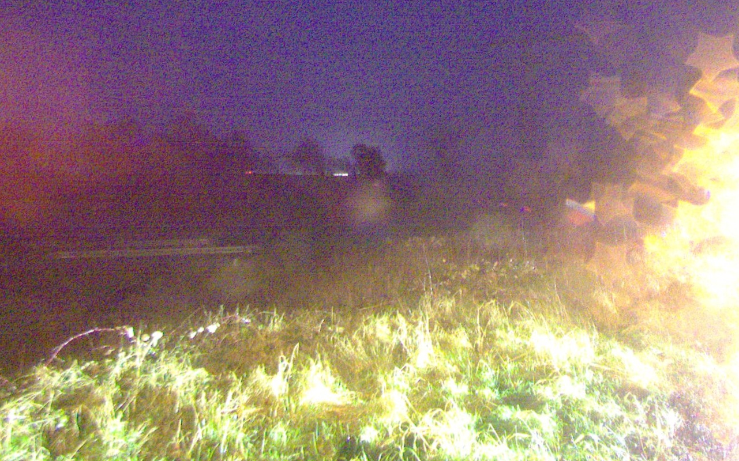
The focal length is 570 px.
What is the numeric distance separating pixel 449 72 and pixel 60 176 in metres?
87.9

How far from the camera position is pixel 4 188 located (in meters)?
72.6

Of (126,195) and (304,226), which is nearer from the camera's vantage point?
(304,226)

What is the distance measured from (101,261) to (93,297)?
7.40ft

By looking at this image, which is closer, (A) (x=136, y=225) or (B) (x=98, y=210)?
(A) (x=136, y=225)

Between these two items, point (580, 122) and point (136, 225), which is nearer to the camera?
point (580, 122)

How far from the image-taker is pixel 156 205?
8200 cm

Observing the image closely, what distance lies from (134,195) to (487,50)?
86.4 meters

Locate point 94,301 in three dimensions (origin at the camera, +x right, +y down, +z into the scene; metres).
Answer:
(-12.06, 2.96, 26.78)

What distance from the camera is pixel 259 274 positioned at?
20.3 m

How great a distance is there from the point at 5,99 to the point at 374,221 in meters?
35.1

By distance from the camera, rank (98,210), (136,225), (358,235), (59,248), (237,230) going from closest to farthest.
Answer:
(59,248) → (358,235) → (237,230) → (136,225) → (98,210)

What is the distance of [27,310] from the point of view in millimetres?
23065

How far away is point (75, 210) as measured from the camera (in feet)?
246

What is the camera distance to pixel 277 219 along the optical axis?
206 feet

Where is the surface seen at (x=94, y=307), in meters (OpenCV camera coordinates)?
(-11.94, 3.18, 26.55)

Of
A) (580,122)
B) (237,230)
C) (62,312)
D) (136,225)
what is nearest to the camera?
(580,122)

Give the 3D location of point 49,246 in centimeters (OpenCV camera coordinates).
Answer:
(-1864, 83, 3560)

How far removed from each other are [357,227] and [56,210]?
42.1 meters

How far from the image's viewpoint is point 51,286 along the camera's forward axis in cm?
2594

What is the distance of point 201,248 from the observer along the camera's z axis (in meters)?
29.1

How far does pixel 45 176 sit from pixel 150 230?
3222 cm

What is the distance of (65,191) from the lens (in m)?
76.9
